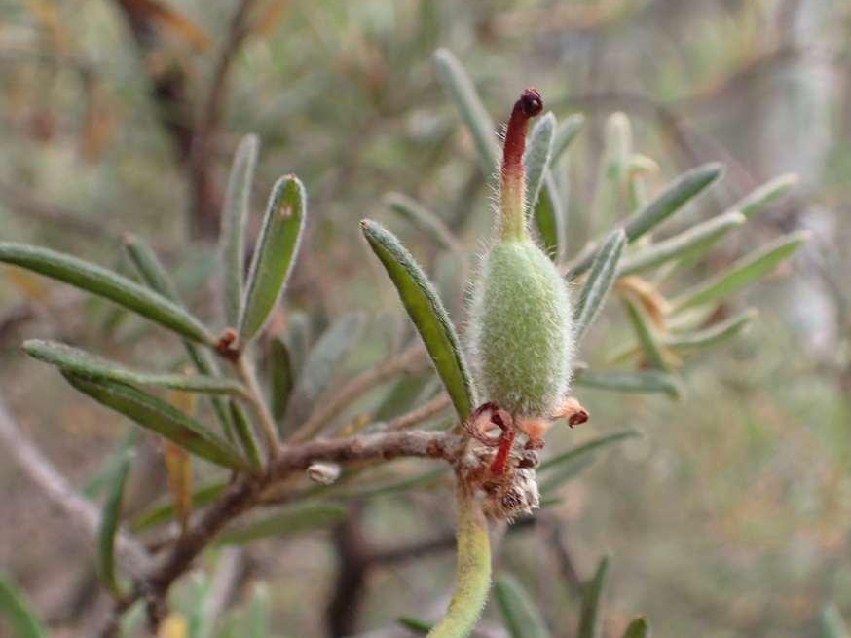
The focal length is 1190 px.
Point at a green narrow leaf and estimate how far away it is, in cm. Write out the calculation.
Pixel: (126, 374)
Edges: (24, 350), (244, 394)
Apparent size = sqrt((244 - 24)^2 + (394 - 350)^2) = 224 px
Physical size: about 1.5 cm
Distance from the camera = focal length * physical size / apparent size = 1190 * 1.5 / 224 = 8.0 cm
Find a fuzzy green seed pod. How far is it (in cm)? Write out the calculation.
Pixel: (519, 299)
Edges: (521, 94), (524, 416)
Apparent size = sqrt((524 - 521)^2 + (416 - 94)^2) = 322 px
Physical size: about 2.0 cm
Distance from the camera = focal length * physical size / apparent size = 1190 * 2.0 / 322 = 7.4 cm
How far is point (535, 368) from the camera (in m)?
0.075
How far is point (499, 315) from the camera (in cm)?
7.5
